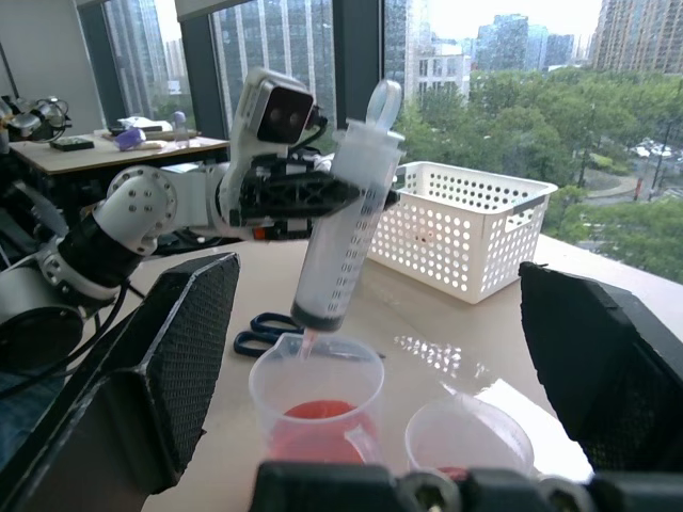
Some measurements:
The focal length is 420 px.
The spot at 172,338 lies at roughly sixty-seven millimetres from the camera.
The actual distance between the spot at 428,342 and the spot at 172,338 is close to four hundred eleven millimetres.
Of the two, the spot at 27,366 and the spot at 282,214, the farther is the spot at 27,366.
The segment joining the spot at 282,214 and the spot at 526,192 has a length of four hundred twenty millimetres.
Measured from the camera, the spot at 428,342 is four hundred fifty-one millimetres away.
